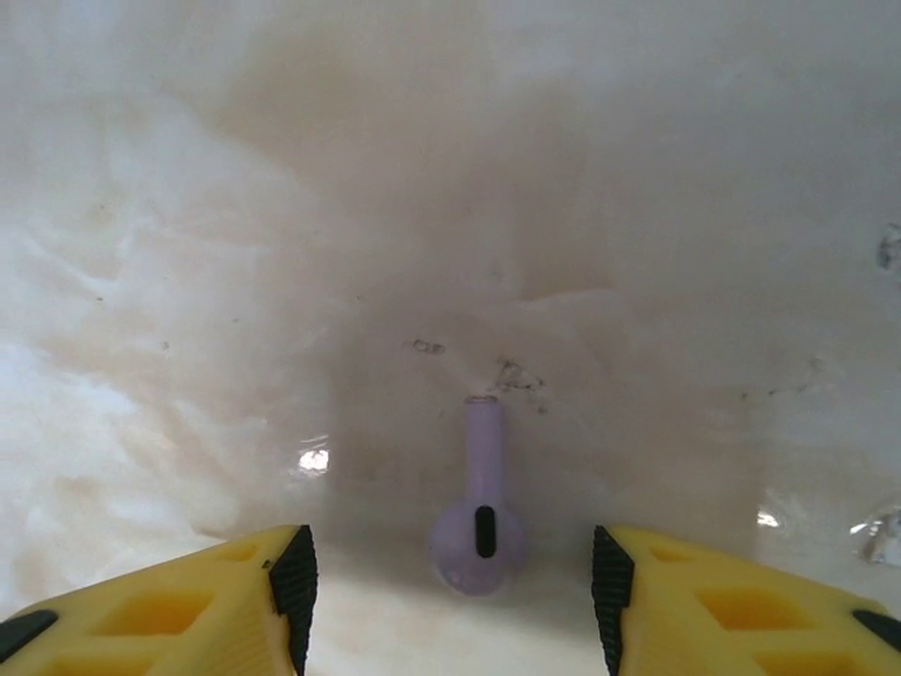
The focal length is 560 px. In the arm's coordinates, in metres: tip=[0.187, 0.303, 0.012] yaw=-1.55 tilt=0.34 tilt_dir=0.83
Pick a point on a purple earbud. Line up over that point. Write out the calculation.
Purple earbud: at (476, 535)
Where the gripper would land: (454, 553)
Gap right in the image ≈ 0.005 m
Gap up in the image ≈ 0.009 m
Image right, in the arm's axes = (cos(yaw), sin(yaw)) = (cos(-1.55), sin(-1.55)) = (0.021, -1.000)
Image up, in the arm's axes = (-sin(yaw), cos(yaw)) = (1.000, 0.021)
Move = gap right · image right + gap up · image up = 0.005 · (0.021, -1.000) + 0.009 · (1.000, 0.021) = (0.009, -0.005) m
Goal = tip + move = (0.187, 0.303) + (0.009, -0.005) = (0.196, 0.298) m
Distance to move = √(0.009² + (-0.005)²) = 0.010 m
Lined up before moving (within 0.02 m)? 0.010 < 0.02, so yes
